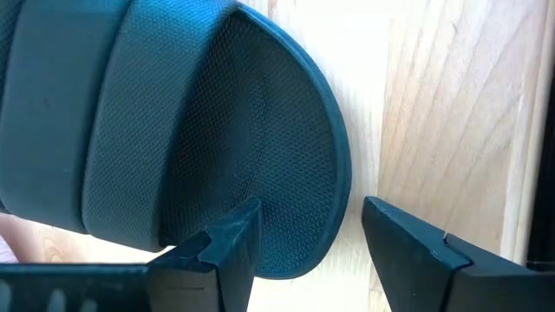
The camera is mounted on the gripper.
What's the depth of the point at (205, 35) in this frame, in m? 0.085 m.
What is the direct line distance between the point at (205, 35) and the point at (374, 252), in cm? 8.6 cm or so.
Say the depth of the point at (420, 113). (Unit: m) Its depth is about 0.091 m.
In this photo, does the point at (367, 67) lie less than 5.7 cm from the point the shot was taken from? nope
